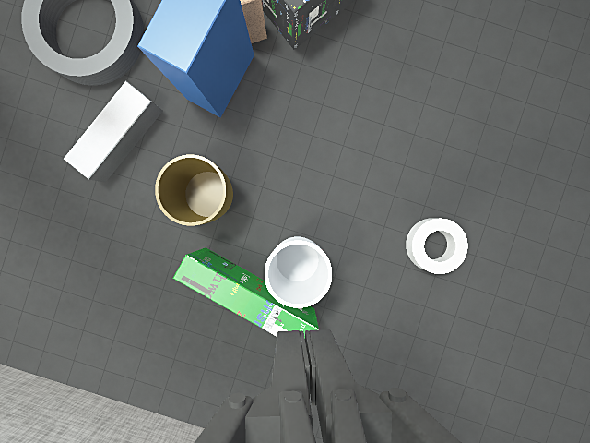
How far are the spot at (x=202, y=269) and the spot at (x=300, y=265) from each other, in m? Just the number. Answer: 0.105
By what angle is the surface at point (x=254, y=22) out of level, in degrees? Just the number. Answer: 90
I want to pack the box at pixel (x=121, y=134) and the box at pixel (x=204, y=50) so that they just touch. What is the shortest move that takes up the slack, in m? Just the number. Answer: 0.028
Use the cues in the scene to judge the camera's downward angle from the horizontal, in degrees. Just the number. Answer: 89
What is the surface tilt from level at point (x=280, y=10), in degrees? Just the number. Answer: 90
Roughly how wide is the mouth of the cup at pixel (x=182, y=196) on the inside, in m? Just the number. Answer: 0.056
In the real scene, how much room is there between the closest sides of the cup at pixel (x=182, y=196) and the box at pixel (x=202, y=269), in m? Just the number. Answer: 0.025
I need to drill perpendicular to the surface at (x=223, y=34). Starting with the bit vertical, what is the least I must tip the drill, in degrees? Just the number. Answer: 90
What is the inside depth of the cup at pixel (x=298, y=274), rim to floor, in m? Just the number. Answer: 0.082
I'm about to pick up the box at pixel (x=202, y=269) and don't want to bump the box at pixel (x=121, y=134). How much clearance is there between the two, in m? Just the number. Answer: 0.126
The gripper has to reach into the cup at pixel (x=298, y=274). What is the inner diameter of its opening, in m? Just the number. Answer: 0.049
